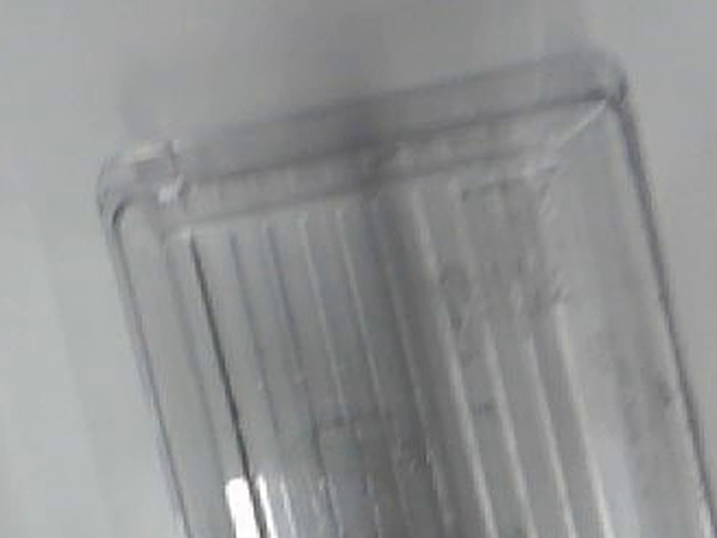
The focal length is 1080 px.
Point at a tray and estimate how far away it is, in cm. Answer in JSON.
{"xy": [401, 322], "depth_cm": 31.4}
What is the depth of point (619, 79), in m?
0.310
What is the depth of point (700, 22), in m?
0.310
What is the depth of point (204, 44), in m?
0.311
